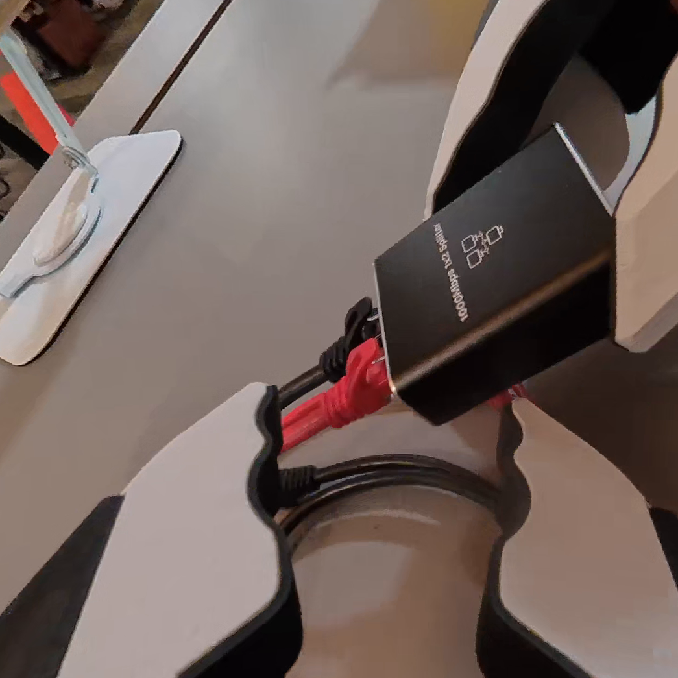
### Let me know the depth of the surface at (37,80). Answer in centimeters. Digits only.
44.2

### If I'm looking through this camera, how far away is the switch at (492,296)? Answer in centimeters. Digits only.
11.1

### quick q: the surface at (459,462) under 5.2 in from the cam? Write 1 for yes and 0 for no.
0

